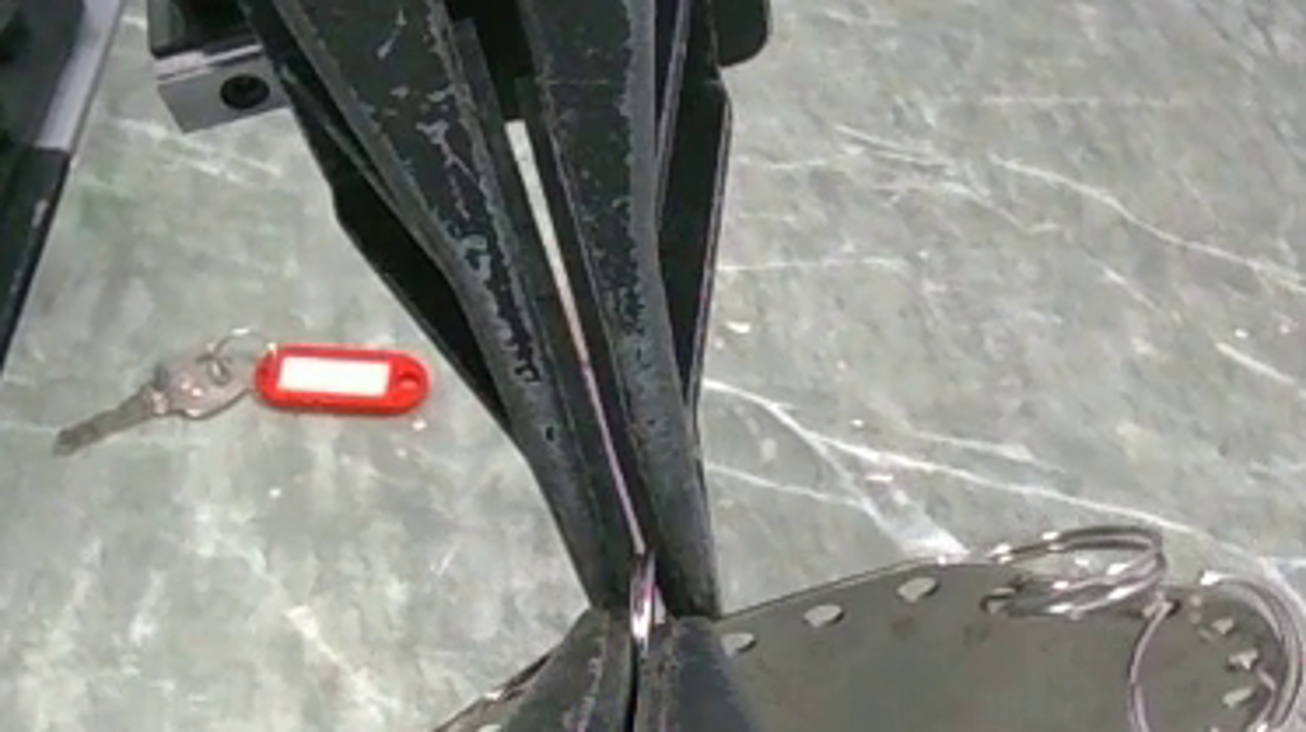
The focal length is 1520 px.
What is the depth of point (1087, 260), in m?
0.501
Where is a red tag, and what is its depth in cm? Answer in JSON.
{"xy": [316, 380], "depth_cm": 43.2}
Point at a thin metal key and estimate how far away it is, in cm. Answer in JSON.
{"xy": [194, 390], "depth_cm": 42.8}
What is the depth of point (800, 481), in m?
0.430
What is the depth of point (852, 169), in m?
0.518
